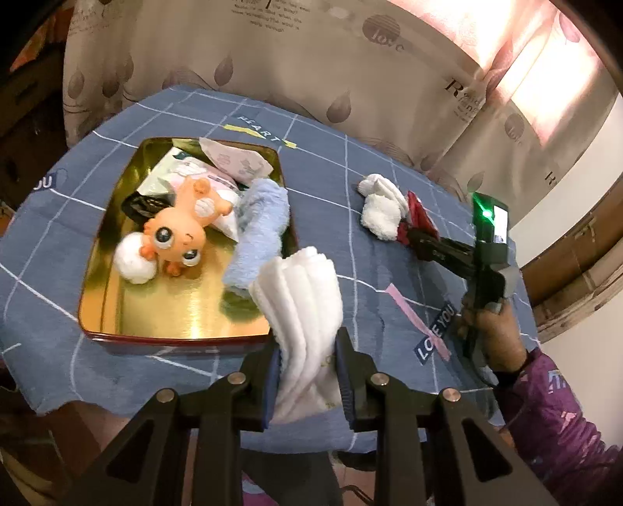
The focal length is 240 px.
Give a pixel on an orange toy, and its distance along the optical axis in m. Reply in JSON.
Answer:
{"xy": [179, 234], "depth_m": 0.166}

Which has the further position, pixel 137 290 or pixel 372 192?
pixel 372 192

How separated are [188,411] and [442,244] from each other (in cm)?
30.9

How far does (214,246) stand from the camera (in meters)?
0.228

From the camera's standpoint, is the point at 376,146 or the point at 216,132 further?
the point at 376,146

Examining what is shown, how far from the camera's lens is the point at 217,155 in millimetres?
213

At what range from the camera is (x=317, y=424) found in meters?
0.170

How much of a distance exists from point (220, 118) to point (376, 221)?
0.339 metres

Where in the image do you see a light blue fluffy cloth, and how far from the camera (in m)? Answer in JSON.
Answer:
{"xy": [259, 234], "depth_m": 0.194}

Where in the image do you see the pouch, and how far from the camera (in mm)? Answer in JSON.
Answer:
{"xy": [419, 216], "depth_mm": 322}

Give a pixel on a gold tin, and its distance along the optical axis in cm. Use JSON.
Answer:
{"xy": [105, 249], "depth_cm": 15.5}

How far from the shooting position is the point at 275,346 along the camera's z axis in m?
0.102

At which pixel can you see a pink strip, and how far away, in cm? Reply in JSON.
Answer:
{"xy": [417, 319], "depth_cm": 27.9}

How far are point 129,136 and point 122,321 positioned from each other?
0.300m

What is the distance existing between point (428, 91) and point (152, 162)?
1.815 ft

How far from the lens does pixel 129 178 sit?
0.185m

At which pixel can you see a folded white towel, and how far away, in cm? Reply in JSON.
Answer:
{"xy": [302, 304], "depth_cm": 11.4}

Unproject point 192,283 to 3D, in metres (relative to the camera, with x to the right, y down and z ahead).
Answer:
(-0.104, 0.013, 0.200)

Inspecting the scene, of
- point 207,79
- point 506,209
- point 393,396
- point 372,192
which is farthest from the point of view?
point 207,79

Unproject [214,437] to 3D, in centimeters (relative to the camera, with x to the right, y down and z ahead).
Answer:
(-2.4, 4.4, 4.8)

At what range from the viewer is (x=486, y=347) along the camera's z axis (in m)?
0.227

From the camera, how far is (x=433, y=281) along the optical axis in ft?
1.104

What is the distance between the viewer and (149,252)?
16.4cm
